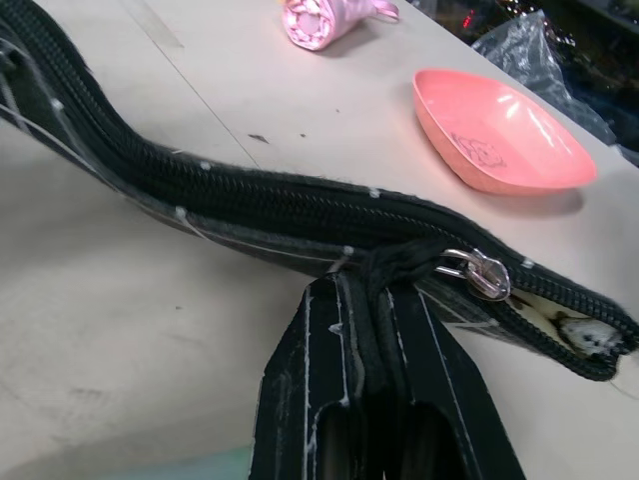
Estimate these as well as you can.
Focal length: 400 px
Checking: how far is the spot at pixel (354, 34) from my camera right now? (in inches) Roughly is fine. Leave out the unit.
16
Depth of the spot at pixel (98, 273) from the viewer? (in inches) Roughly is fine. Leave out the unit.
7
How far does the spot at pixel (98, 273) sit from the spot at pixel (337, 365)? (in inches) Roughly is fine. Leave out the unit.
6
What distance is the spot at pixel (349, 331) from the camera at? (in inches) Roughly is fine. Leave out the unit.
3
Please estimate how far the spot at pixel (40, 390) lies from the spot at pixel (349, 331). (in inches) Roughly is fine. Leave out the unit.
5
How much distance separates the camera from the spot at pixel (587, 158)? (in inches) Roughly is fine. Leave out the unit.
12
